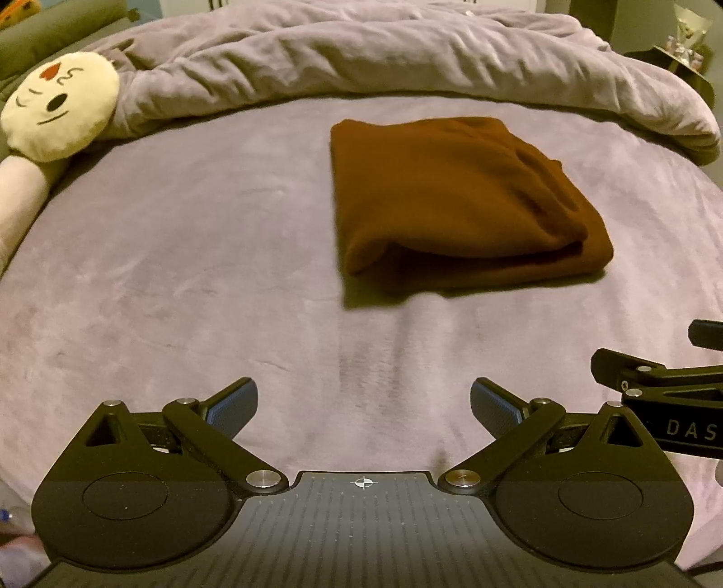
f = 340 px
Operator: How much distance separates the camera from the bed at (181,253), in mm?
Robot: 297 mm.
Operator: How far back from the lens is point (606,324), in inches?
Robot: 9.0 in.
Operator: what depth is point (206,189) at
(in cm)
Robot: 36.1 cm.
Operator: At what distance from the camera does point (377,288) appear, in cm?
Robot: 26.4 cm.
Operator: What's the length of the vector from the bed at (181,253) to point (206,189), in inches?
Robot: 4.3 in.
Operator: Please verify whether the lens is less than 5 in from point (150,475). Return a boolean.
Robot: True
